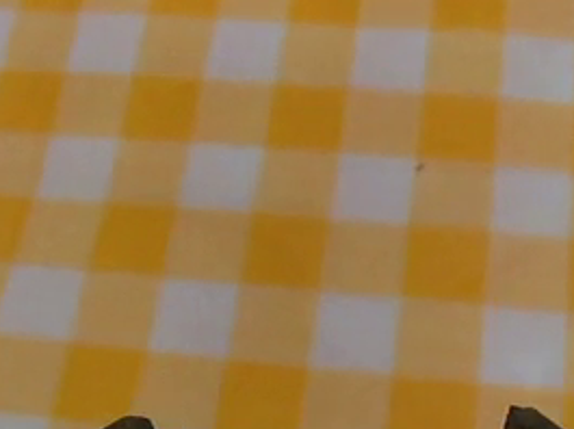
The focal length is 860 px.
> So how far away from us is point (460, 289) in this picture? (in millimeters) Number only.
261
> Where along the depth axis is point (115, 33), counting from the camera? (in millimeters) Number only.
326
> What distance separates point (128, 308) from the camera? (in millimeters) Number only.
289
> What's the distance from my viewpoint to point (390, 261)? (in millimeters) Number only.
271
